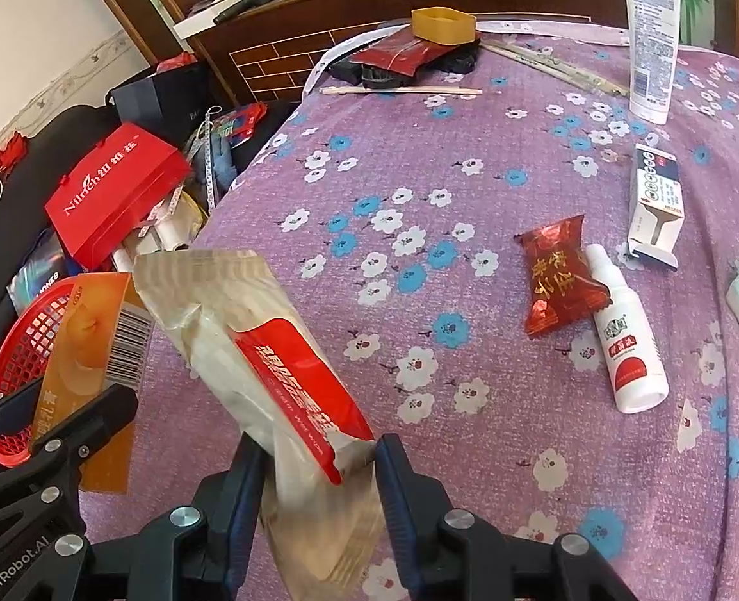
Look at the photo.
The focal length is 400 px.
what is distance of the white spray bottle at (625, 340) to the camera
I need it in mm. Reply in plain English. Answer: Roughly 162 millimeters from the viewpoint.
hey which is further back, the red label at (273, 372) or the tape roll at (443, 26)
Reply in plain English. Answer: The tape roll is farther.
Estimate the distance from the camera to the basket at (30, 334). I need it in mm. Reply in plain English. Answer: Looks like 329 millimeters.
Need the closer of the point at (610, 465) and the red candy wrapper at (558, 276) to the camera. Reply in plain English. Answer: I'd say the point at (610, 465).
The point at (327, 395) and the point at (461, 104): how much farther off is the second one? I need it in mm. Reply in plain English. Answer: It's 259 millimeters deeper.
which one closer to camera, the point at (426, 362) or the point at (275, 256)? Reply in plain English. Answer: The point at (426, 362), by the look of it.
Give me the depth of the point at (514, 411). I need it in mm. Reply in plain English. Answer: Maybe 186 millimeters.
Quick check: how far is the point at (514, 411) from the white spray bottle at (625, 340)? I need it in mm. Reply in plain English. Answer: I'd say 68 millimeters.
